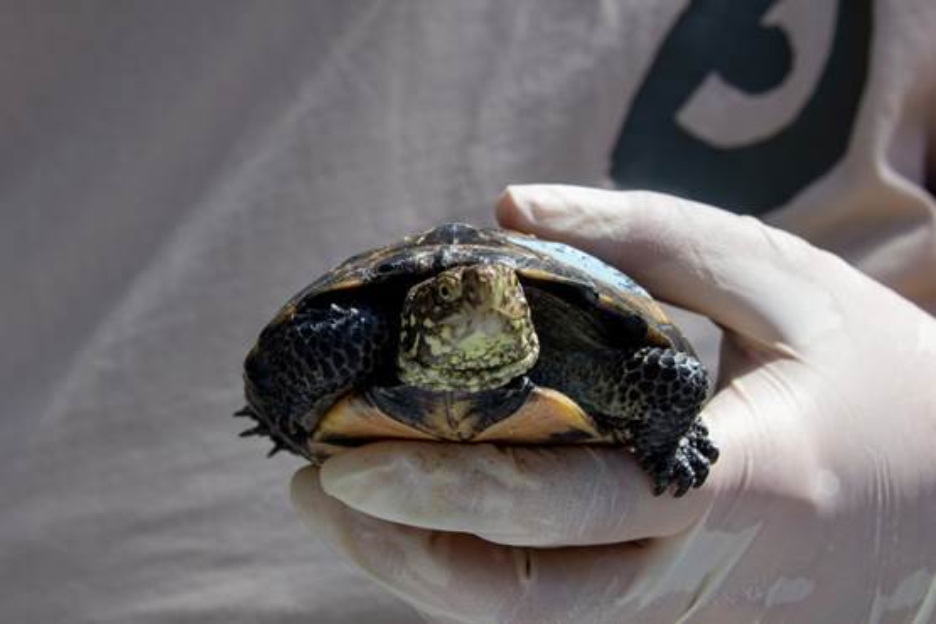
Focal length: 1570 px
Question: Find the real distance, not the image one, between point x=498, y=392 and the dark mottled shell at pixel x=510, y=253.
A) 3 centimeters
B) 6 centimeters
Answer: A

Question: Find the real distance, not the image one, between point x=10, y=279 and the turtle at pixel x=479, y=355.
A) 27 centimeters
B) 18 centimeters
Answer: B

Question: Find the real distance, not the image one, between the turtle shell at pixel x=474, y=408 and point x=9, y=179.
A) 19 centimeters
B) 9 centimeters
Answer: A

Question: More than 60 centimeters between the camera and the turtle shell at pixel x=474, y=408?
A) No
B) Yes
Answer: A

